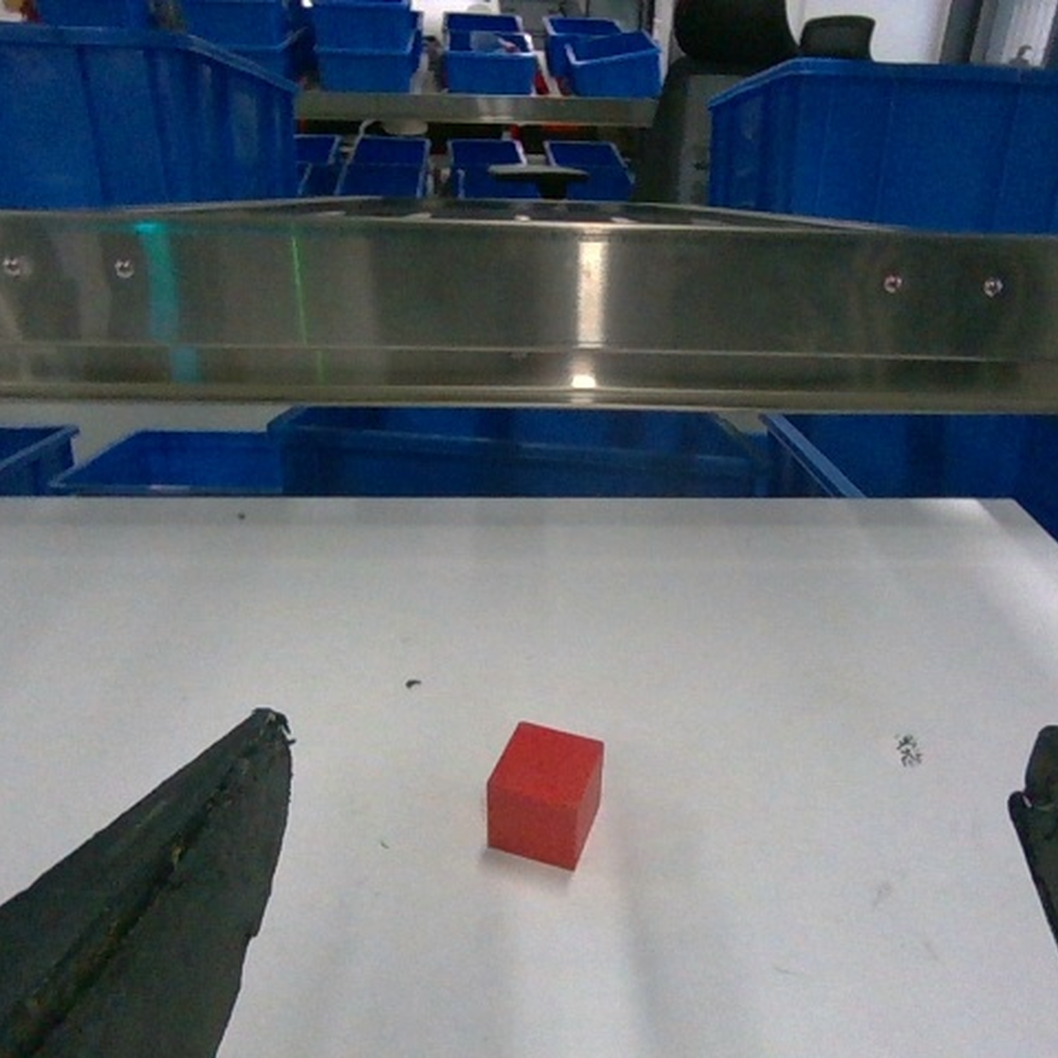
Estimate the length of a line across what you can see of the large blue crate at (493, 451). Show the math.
Actual size ~ 44.5 cm
Endpoints: (283, 451), (754, 451)
Size in pixels = 754 - 283 = 471 px
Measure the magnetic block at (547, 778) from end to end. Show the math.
Actual size ~ 4.7 cm
Endpoints: (525, 857), (561, 732)
Size in pixels = sqrt((561 - 525)**2 + (857 - 732)**2) = 130 px
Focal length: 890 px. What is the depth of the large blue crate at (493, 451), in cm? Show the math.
Depth = focal length * actual size / size in pixels = 890 * 44.5 / 471 = 84.1 cm
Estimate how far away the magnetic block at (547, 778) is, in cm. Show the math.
Depth = focal length * actual size / size in pixels = 890 * 4.7 / 130 = 32.2 cm
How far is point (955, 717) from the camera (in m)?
0.404
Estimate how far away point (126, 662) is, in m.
0.421
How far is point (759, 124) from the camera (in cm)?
96.5
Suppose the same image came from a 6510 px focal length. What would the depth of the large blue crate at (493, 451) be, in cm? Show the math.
Depth = focal length * actual size / size in pixels = 6510 * 44.5 / 471 = 615.1 cm
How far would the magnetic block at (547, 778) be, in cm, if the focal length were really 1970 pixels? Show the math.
Depth = focal length * actual size / size in pixels = 1970 * 4.7 / 130 = 71.2 cm
